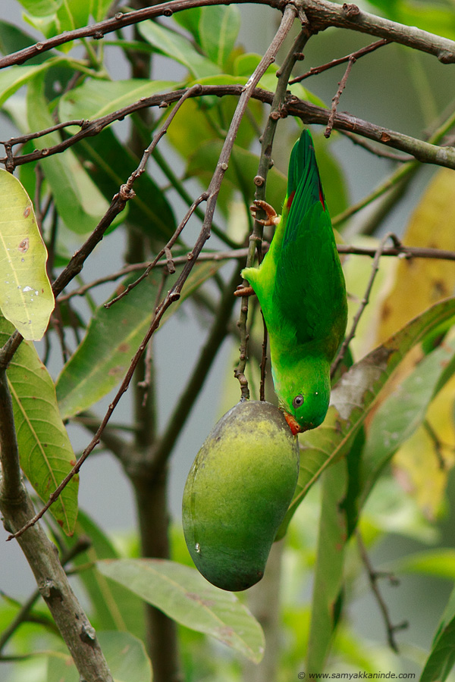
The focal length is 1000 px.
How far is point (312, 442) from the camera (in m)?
0.531
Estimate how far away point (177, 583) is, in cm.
57.9
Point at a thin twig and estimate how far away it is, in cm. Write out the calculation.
Position in the image: (193, 255)
Endpoints: (15, 536), (292, 5)
Size in pixels = sqrt((292 - 15)**2 + (536 - 5)**2) = 599 px
Actual size ~ 24.1 cm
Depth = focal length * actual size / size in pixels = 1000 * 24.1 / 599 = 40.2 cm
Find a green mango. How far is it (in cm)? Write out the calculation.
Position in the image: (240, 493)
Endpoints: (217, 586), (261, 402)
Size in pixels = sqrt((261 - 217)**2 + (586 - 402)**2) = 189 px
Actual size ~ 7.8 cm
Depth = focal length * actual size / size in pixels = 1000 * 7.8 / 189 = 41.3 cm
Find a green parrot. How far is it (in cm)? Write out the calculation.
Position in the image: (302, 293)
Endpoints: (304, 129), (304, 430)
Size in pixels = 430 - 129 = 301 px
Actual size ~ 15.3 cm
Depth = focal length * actual size / size in pixels = 1000 * 15.3 / 301 = 50.8 cm
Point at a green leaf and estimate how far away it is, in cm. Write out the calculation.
Position in the image: (327, 566)
Endpoints: (317, 671), (338, 461)
Size in pixels = sqrt((338 - 317)**2 + (671 - 461)**2) = 211 px
Actual size ~ 12.1 cm
Depth = focal length * actual size / size in pixels = 1000 * 12.1 / 211 = 57.3 cm
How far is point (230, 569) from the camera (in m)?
0.410
